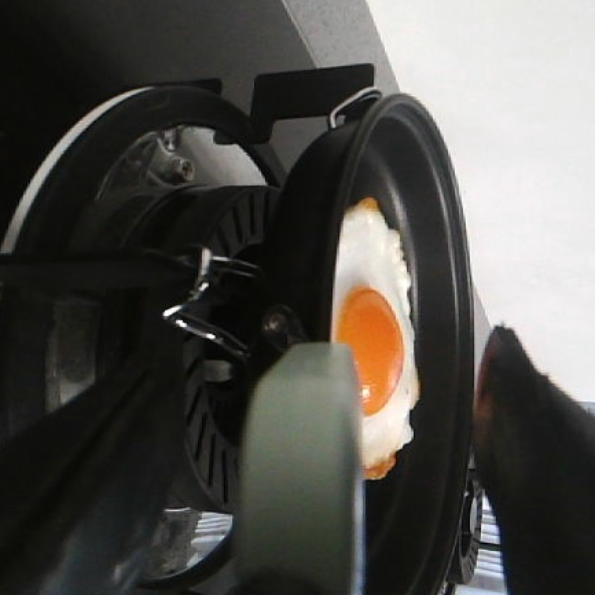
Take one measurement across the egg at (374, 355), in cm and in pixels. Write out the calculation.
True size ≈ 9.6 cm
Edge pixels: (362, 201), (384, 475)
Size in pixels = √((384 - 362)² + (475 - 201)²) = 275 px
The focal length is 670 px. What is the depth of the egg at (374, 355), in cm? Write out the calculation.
Distance from the camera = focal length · true size / size in pixels = 670 · 9.6 / 275 = 23.4 cm
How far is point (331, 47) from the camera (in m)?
0.401
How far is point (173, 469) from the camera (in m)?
0.106
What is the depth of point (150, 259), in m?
0.138
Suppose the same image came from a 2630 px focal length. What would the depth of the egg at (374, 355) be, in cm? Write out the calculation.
Distance from the camera = focal length · true size / size in pixels = 2630 · 9.6 / 275 = 91.8 cm
